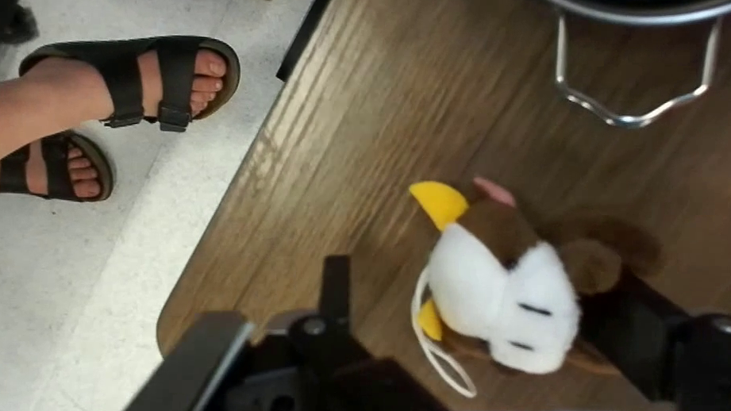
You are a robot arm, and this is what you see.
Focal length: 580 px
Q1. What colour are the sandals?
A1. The sandals are black.

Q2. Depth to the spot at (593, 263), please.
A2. 148 millimeters

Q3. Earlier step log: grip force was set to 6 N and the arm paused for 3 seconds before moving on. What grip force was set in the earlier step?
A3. 6 N

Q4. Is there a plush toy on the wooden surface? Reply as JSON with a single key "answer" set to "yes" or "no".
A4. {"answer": "yes"}

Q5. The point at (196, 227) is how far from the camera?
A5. 954 millimeters

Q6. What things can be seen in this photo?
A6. In view are a plush toy with a white cord, a wooden tabletop, part of a round metal-rimmed container with a wire handle, two sandalled feet on a pale floor, and dark gripper parts.

